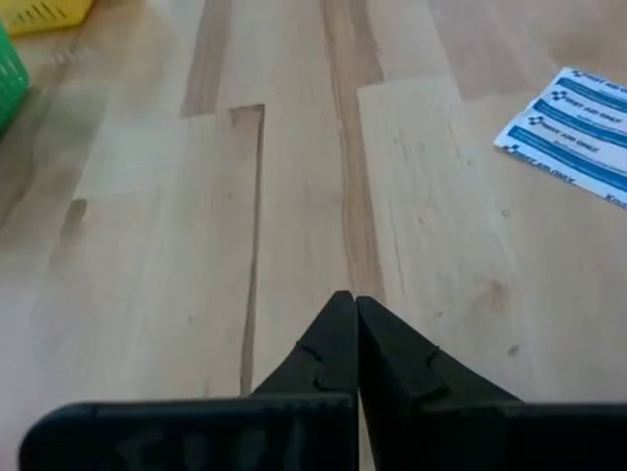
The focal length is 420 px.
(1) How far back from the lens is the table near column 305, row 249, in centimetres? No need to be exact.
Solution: The table near column 305, row 249 sits about 15 cm away.
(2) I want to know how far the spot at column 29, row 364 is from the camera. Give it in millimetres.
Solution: I'd estimate 147 mm.
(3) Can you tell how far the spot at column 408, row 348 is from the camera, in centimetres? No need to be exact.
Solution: It's about 7 cm away.
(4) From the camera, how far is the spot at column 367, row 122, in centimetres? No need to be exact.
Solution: Roughly 18 cm from the viewpoint.
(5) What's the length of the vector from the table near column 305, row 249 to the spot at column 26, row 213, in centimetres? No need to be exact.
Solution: Just about 13 cm.
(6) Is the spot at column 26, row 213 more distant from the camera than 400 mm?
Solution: no
